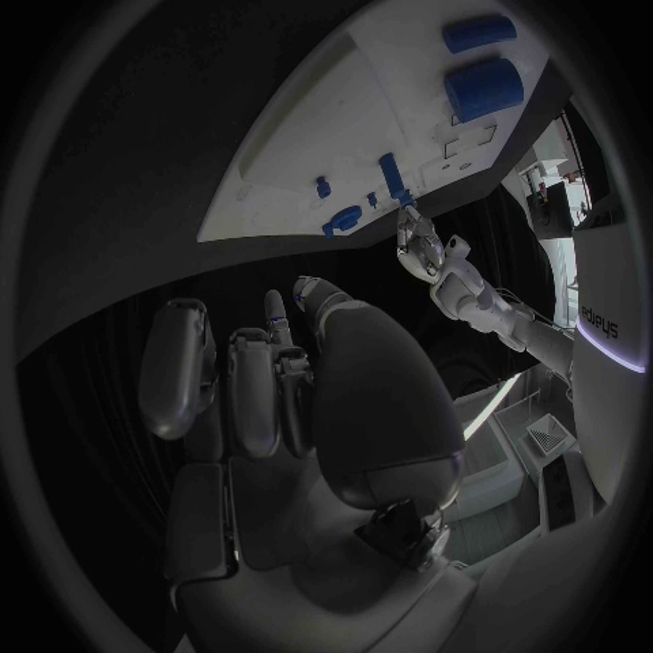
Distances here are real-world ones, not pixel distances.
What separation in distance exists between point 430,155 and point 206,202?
0.28 metres

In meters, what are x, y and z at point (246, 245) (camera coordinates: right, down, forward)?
(-0.123, -0.106, 0.274)

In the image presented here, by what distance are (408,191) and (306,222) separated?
7.25 inches

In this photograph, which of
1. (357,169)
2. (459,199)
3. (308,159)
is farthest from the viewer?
(459,199)

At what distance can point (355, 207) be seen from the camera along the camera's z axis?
29.6cm

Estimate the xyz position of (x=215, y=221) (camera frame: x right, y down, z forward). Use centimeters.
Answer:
(-11.2, -8.9, 16.2)

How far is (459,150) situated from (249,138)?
8.79 inches

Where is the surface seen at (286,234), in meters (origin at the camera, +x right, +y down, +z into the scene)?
(-0.061, -0.127, 0.297)

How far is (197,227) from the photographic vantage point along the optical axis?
0.16 metres

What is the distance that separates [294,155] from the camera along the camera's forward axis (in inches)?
4.39

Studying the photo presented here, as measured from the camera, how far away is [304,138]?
0.10m

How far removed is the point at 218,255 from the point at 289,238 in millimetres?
134

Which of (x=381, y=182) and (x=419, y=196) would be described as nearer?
(x=381, y=182)

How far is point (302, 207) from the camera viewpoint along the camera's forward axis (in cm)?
23.0

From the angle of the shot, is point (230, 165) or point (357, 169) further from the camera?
point (357, 169)

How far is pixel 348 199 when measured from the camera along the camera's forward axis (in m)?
0.26

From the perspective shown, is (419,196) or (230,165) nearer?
(230,165)

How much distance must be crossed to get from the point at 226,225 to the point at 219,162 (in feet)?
0.27

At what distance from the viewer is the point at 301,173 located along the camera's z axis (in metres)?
0.14

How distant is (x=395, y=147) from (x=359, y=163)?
0.04 m

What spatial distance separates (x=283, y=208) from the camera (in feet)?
0.70

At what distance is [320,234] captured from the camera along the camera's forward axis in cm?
37.4

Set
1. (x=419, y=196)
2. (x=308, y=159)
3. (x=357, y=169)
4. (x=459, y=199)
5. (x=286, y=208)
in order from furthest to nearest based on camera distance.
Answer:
1. (x=459, y=199)
2. (x=419, y=196)
3. (x=286, y=208)
4. (x=357, y=169)
5. (x=308, y=159)
